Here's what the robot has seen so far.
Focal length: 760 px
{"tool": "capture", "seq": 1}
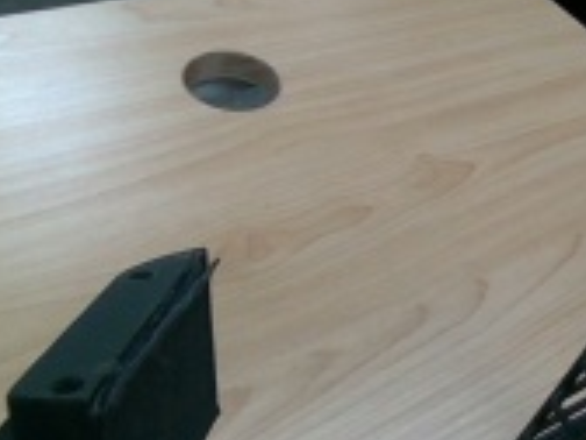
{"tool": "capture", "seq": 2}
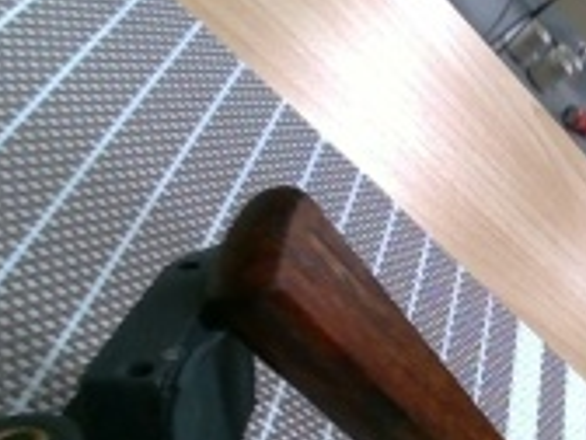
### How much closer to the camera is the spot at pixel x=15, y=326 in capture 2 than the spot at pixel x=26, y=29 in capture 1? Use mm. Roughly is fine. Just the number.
287

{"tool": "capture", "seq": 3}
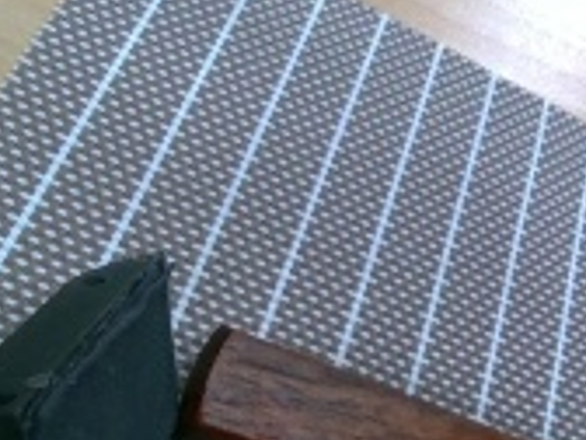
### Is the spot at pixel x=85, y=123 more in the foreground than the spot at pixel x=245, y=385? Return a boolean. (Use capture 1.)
false

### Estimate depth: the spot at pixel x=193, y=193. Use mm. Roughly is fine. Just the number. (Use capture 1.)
339

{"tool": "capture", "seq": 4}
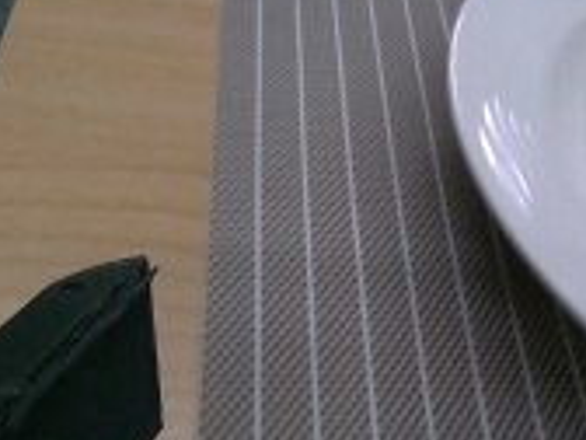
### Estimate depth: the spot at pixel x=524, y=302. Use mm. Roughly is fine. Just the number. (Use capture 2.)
213

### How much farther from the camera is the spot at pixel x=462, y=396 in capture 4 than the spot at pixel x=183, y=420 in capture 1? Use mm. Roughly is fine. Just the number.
80

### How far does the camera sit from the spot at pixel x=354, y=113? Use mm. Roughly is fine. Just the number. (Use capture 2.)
201

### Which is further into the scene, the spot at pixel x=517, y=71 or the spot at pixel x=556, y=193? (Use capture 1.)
spot at pixel x=517, y=71

